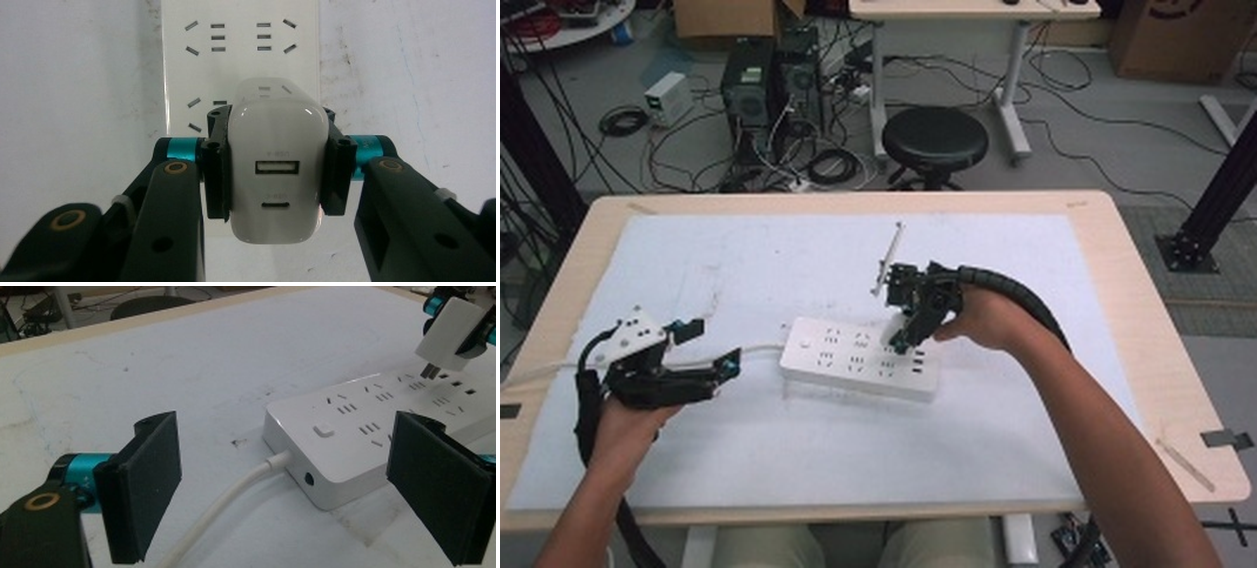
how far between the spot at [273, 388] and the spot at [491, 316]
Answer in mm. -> 182
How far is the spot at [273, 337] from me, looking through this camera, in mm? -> 396
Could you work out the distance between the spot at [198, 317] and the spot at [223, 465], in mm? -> 280
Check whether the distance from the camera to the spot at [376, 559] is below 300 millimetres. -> yes
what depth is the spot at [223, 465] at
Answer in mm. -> 227
